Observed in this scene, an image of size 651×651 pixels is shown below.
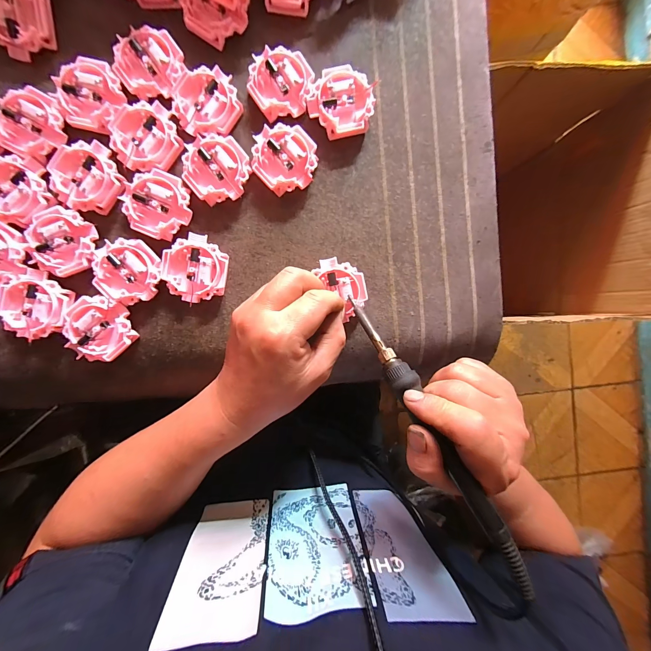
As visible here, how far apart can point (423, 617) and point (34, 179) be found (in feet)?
1.42

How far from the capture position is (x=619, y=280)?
0.53 metres

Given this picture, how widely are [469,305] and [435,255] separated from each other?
0.183ft

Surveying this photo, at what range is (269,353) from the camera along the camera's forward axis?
0.19 meters

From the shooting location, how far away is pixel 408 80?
10.23 inches

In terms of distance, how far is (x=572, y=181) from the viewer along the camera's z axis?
1.958ft

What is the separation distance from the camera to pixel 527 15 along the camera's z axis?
1.748ft

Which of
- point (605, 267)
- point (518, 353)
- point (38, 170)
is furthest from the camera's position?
point (518, 353)

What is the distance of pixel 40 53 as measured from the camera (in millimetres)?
241

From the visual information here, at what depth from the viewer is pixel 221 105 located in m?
0.24

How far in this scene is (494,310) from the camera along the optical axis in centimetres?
27.0

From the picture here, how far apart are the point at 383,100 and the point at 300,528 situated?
0.39 metres

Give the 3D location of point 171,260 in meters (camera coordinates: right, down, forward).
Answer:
(-0.128, -0.054, 0.244)

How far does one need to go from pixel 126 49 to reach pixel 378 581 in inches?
17.93

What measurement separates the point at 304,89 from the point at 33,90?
21.7 centimetres

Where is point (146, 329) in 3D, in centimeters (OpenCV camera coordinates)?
(-15.7, 0.3, 25.6)

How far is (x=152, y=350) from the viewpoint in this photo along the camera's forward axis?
258 mm

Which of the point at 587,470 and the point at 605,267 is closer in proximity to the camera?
the point at 605,267

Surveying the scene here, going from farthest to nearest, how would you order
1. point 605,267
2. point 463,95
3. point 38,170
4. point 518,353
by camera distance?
point 518,353 > point 605,267 > point 463,95 > point 38,170

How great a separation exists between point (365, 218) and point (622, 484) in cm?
143.0

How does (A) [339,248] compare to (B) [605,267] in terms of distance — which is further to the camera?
(B) [605,267]

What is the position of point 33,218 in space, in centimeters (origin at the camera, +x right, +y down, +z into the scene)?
(-23.5, -8.6, 23.5)
